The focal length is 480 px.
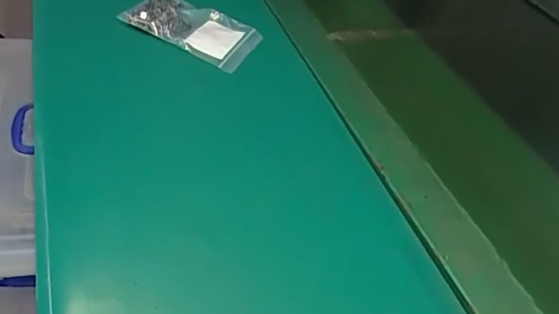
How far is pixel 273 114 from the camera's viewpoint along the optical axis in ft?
1.671

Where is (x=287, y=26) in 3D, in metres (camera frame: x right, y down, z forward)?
(0.004, -0.178, 0.682)

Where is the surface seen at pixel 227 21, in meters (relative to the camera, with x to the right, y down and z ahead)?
(-0.069, -0.167, 0.602)

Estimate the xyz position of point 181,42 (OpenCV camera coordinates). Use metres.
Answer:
(-0.114, -0.130, 0.537)

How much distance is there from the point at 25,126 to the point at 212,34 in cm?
52.6

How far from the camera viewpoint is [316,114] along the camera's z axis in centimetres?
50.3

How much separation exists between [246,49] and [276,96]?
0.303 feet

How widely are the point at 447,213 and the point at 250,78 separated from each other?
240 millimetres

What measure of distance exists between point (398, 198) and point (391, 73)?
0.947 ft

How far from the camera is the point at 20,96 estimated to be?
92.9 cm

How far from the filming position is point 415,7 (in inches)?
47.25

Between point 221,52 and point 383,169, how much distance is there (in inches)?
8.80

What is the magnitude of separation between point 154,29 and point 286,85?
167 mm

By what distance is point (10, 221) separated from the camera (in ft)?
2.344

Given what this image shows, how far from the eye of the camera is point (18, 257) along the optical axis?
66.3 cm

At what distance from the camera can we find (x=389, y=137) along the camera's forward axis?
50.5cm

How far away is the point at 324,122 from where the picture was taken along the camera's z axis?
0.495 meters

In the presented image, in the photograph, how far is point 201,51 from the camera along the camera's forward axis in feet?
1.773
